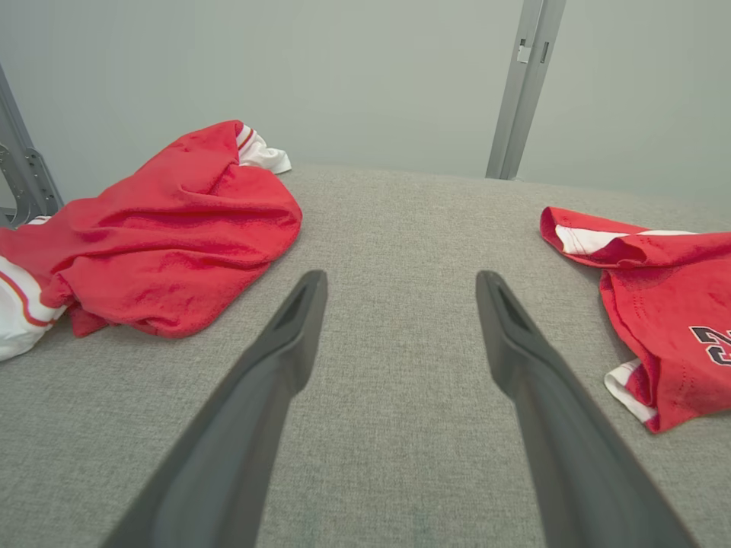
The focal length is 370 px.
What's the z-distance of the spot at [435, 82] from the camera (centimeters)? 66.5cm
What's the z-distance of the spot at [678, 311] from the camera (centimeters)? 23.4cm
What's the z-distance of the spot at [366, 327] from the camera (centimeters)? 24.0cm
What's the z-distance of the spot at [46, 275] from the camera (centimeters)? 23.6cm
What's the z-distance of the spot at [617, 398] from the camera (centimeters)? 20.1cm
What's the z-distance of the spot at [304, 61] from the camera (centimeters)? 66.3cm
